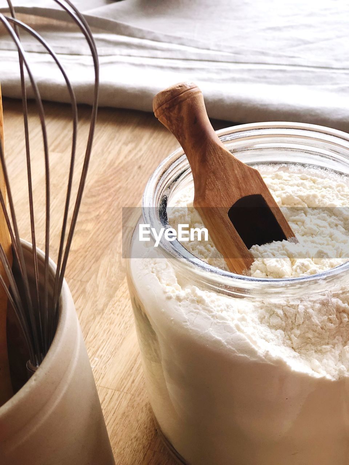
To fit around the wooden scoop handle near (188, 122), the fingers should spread 0.9 inches.
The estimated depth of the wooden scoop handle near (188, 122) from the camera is 16.6 inches.
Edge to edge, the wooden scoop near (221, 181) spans 1.4 inches.
